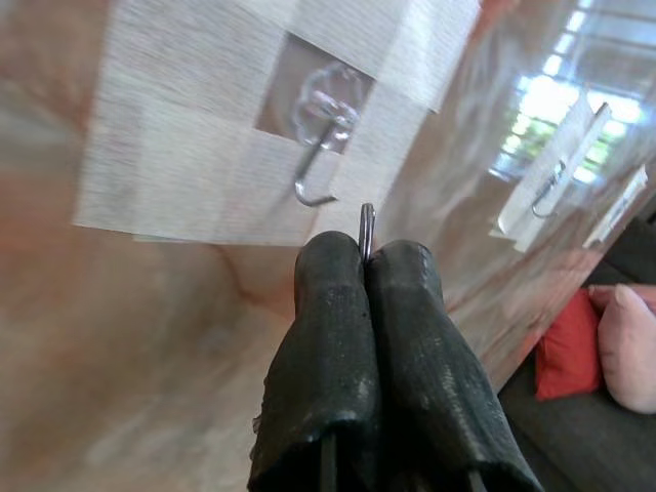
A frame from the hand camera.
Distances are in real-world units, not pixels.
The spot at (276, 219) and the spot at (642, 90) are 12 inches apart.
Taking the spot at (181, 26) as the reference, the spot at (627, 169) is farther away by 13 inches.
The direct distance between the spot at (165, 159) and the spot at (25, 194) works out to 1 inch.
